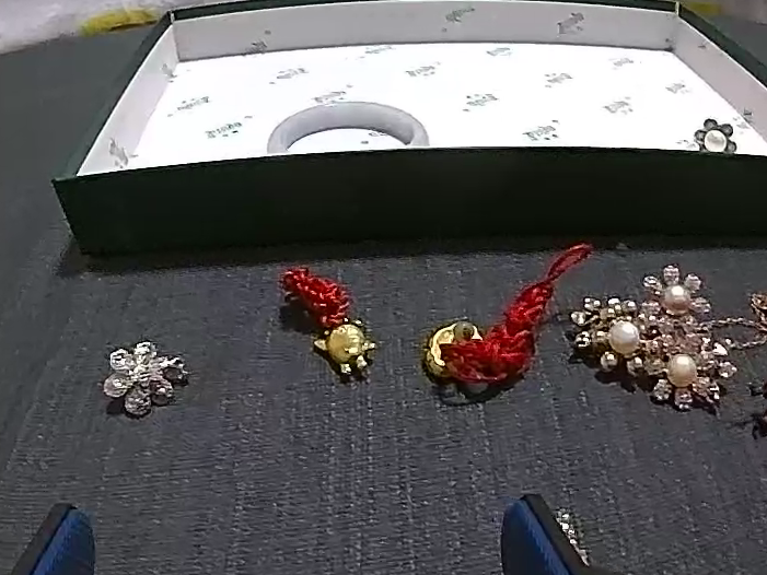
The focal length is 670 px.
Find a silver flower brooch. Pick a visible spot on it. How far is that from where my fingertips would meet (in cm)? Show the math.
Where the fingertips would meet: pixel (296, 512), depth ≈ 13.1 cm
Silver flower brooch: pixel (142, 377), depth ≈ 18.8 cm
Ahead = object depth − fingertip depth = 18.8 − 13.1 = 5.7 cm
Right of the fingertips ≈ -4.4 cm
Down from the fingertips ≈ -2.4 cm
Straight-line distance = √(ahead² + right² + down²) = √(5.7² + (-4.4)² + (-2.4)²) = 7.6 cm
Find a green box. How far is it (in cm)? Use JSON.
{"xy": [454, 211], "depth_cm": 22.5}
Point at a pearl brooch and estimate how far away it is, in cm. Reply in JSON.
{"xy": [651, 342], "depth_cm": 17.3}
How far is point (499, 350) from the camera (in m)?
0.179
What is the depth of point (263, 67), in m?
0.364
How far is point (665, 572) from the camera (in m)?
0.135
